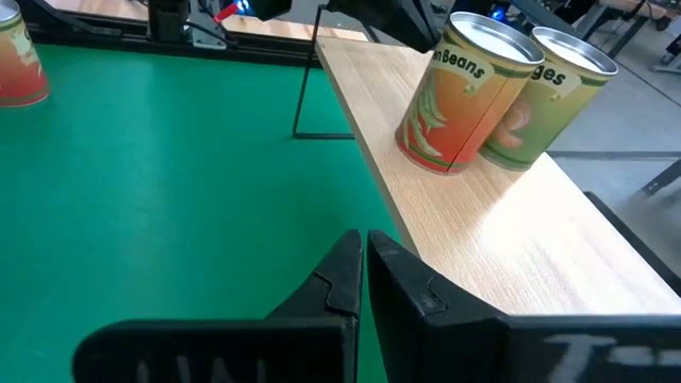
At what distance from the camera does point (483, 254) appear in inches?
9.0 inches from the camera.

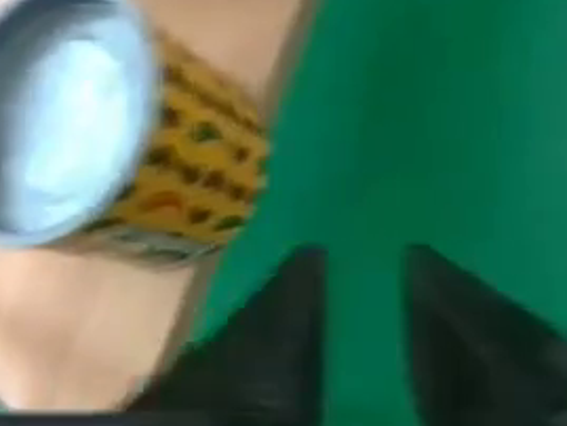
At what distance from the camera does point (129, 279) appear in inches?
8.0 inches from the camera.

